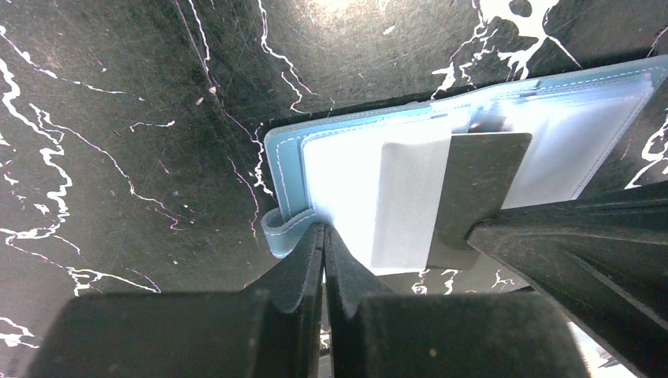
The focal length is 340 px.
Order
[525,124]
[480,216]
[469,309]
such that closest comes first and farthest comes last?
[469,309] < [525,124] < [480,216]

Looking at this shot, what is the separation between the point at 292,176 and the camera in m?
0.126

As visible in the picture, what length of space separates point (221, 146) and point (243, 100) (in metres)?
0.019

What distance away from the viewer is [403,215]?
0.484 ft

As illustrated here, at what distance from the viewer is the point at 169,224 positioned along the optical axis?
5.31 inches

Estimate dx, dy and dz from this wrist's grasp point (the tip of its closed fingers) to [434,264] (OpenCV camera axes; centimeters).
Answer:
(5.8, 2.0, 2.8)

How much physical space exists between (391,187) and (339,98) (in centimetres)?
4.4

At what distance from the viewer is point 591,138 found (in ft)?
0.467

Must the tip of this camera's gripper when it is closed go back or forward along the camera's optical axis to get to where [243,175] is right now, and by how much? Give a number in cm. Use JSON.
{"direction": "back", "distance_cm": 2.3}

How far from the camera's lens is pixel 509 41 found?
111 mm

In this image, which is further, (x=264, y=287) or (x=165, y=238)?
(x=165, y=238)

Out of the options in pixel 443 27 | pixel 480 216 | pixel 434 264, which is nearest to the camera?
pixel 443 27

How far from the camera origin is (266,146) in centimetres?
11.7

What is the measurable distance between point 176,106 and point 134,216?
5.2 cm

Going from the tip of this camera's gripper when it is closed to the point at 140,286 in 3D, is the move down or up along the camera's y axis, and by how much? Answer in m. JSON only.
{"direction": "down", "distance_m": 0.027}

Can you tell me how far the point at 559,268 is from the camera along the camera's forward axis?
0.440 feet

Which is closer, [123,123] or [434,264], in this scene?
[123,123]

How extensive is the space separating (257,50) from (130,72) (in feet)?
0.114

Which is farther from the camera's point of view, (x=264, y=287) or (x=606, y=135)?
(x=606, y=135)

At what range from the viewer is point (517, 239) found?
14.0 cm

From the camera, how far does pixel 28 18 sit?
3.05 inches

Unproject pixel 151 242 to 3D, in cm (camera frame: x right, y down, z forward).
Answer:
(-7.3, 2.1, 14.0)

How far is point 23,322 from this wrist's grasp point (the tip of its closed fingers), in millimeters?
148

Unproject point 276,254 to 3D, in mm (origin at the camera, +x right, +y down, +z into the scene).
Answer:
(-22, 27, 148)

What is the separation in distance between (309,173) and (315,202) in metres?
0.015

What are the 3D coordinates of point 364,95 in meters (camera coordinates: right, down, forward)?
(0.012, -0.032, 0.113)

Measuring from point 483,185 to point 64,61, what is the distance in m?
0.146
